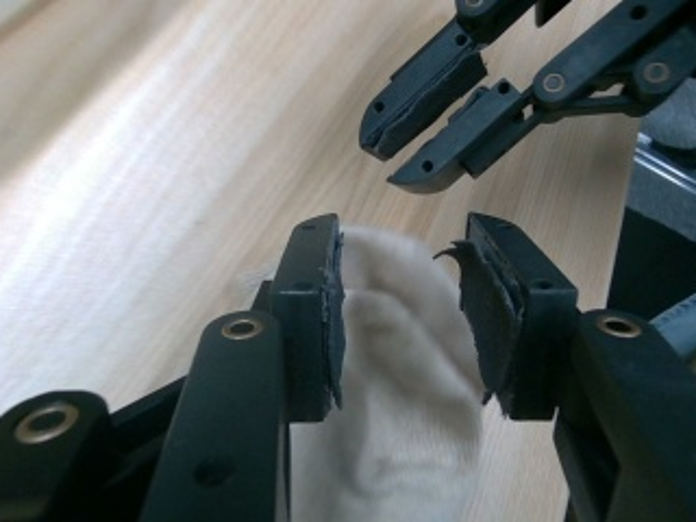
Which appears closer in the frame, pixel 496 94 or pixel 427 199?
pixel 496 94

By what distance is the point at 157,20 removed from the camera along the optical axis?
204mm

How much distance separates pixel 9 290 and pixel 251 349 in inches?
4.79

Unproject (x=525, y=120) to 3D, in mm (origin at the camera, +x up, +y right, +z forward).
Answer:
(37, 46, 121)

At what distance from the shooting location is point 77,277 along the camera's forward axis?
0.157 m

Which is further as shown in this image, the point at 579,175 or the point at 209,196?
the point at 579,175

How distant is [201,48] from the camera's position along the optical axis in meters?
0.203

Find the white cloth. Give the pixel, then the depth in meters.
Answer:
(403, 359), 0.162 meters

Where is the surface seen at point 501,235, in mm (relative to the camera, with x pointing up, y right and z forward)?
(5, 32, 97)

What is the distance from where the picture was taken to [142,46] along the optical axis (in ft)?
0.648

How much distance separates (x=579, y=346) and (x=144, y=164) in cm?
16.1

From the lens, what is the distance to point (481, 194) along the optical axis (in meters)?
0.202

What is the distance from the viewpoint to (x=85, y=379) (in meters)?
0.146

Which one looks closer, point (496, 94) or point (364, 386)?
point (496, 94)

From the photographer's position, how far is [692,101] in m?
1.353

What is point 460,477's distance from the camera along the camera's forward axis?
0.155 m

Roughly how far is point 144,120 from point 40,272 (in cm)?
6.8

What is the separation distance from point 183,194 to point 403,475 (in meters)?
0.124
